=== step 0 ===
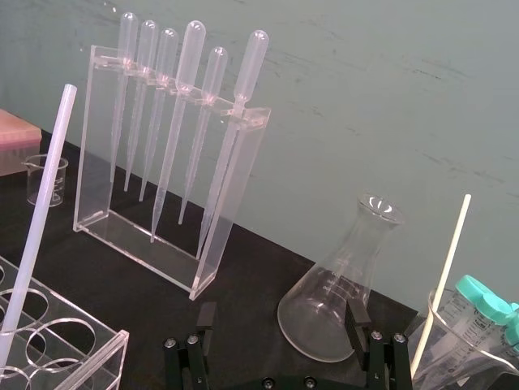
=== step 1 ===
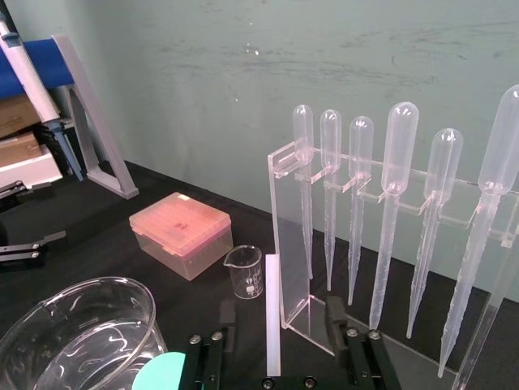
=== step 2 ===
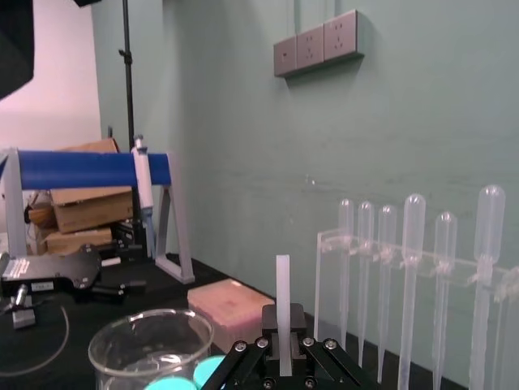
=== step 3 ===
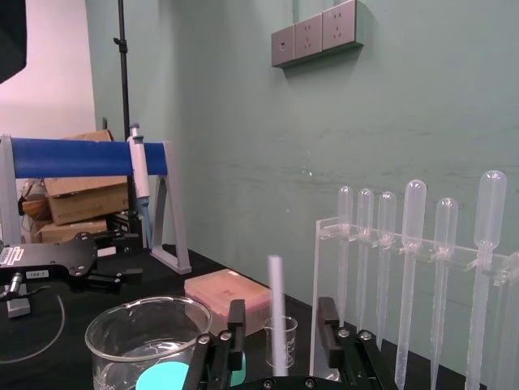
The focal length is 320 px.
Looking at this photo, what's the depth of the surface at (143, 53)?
157.6 centimeters

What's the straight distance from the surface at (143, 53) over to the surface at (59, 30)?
113.1 centimeters

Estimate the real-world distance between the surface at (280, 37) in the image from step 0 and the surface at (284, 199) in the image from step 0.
32.5 centimeters

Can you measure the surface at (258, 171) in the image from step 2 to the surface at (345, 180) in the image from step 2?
33.1 centimeters

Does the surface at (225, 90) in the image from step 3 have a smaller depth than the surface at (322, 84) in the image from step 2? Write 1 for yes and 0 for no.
0

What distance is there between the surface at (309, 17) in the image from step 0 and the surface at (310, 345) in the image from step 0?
55.0 centimeters

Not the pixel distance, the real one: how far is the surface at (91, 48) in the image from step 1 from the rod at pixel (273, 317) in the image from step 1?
132.5 centimeters

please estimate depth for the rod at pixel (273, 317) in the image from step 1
16.1 centimeters

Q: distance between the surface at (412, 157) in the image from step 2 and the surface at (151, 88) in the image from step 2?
137.5 centimeters

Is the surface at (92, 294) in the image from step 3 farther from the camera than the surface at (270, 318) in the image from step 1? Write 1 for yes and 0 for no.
1

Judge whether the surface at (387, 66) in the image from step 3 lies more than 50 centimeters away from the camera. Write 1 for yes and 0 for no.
1

